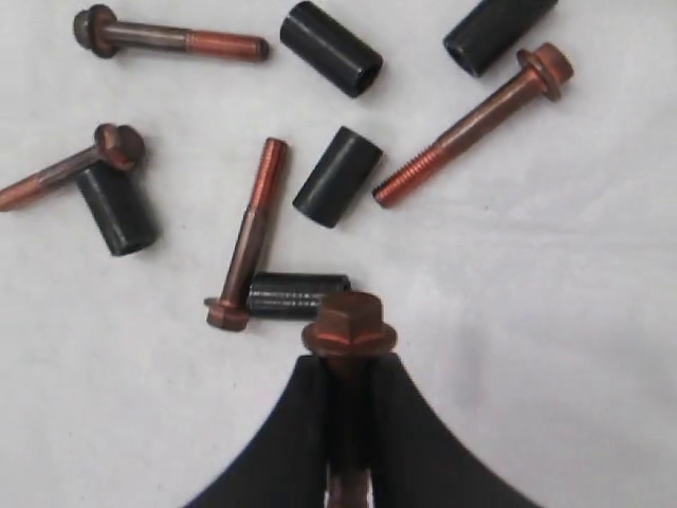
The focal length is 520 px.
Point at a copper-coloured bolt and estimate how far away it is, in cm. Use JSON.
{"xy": [229, 314], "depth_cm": 19.3}
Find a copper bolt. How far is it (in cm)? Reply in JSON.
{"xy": [546, 71], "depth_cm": 17.1}
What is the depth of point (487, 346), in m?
0.188
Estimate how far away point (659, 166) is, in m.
0.174
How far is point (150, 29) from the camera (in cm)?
20.5
